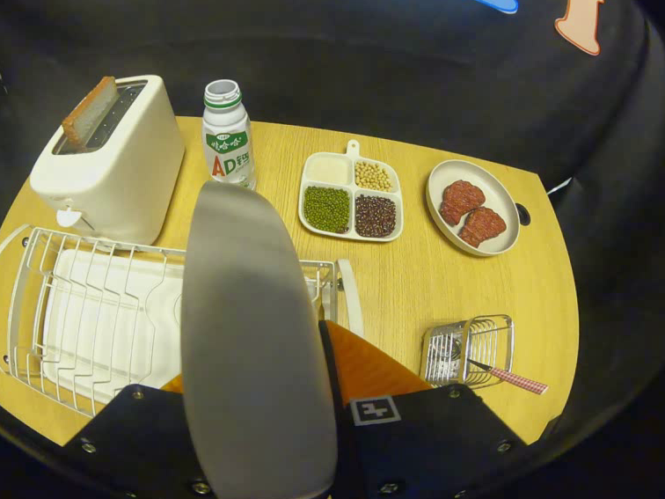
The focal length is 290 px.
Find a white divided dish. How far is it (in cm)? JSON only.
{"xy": [330, 167], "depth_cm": 45.4}
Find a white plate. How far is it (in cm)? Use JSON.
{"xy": [455, 169], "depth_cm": 48.3}
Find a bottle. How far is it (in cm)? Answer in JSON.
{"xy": [228, 151], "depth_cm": 30.8}
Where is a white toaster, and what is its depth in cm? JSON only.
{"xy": [103, 182], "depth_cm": 22.4}
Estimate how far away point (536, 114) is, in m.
0.49
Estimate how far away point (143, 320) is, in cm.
29.2
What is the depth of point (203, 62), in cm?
43.1
